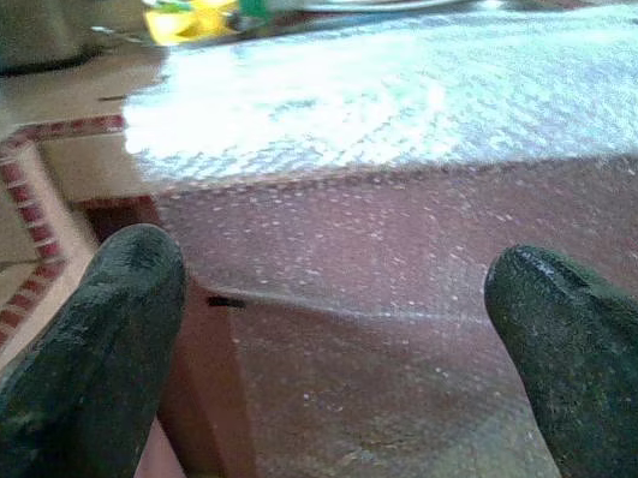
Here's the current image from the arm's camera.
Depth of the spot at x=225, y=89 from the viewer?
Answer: 39.6 cm
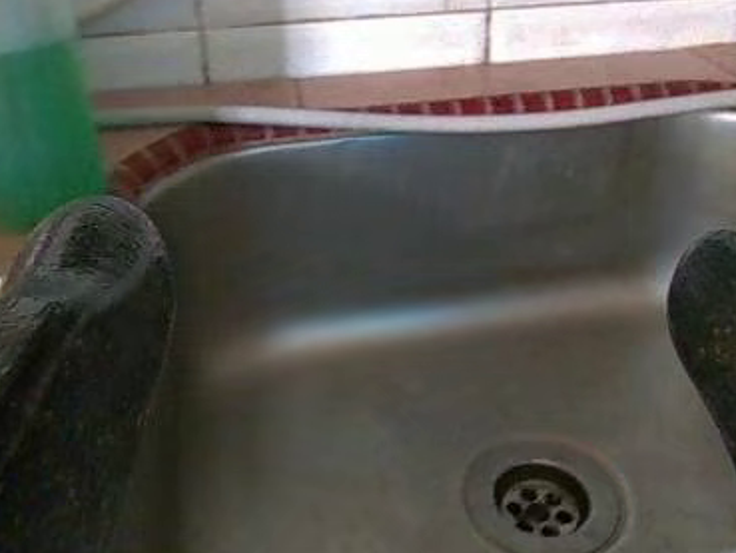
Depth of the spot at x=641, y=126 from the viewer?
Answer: 48.8 cm
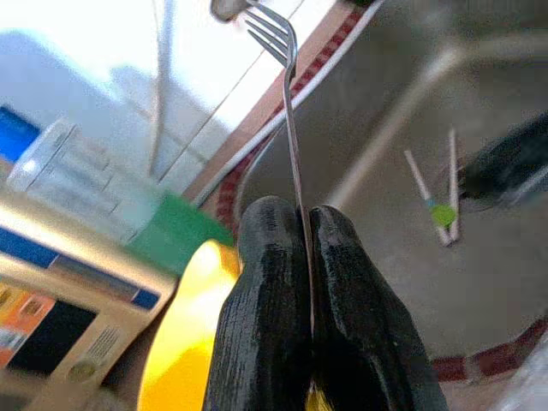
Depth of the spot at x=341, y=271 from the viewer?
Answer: 6.6 cm
